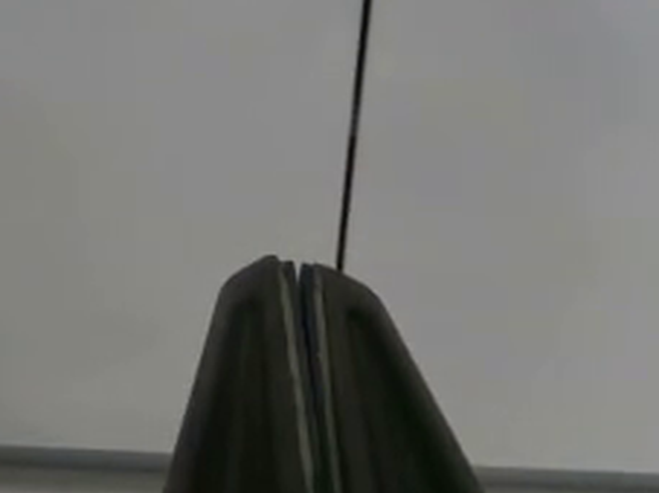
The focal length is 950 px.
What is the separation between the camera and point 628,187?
0.526m

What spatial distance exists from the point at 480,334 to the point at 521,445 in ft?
0.467

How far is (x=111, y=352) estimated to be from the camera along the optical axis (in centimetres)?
61.7

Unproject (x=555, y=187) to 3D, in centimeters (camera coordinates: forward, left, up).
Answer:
(52.4, -11.9, 3.0)

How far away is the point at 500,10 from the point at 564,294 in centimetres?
20.8

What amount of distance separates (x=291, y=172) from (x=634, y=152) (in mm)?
175

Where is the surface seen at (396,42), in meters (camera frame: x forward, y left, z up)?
(0.452, -0.030, 0.093)

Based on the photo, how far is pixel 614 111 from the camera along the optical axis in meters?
0.488

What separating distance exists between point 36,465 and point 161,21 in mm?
500

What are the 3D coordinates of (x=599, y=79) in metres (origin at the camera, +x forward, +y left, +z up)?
(0.475, -0.127, 0.078)

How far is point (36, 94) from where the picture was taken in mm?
464

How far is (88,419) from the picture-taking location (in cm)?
67.4

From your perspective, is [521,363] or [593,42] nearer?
[593,42]

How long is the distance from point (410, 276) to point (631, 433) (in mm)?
247

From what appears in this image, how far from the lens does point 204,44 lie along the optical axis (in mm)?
448

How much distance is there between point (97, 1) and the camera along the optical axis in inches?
16.88

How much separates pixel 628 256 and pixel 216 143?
0.248 metres

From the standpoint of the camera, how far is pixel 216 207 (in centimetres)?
52.5

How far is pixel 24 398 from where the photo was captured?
654mm

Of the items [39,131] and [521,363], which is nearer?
[39,131]
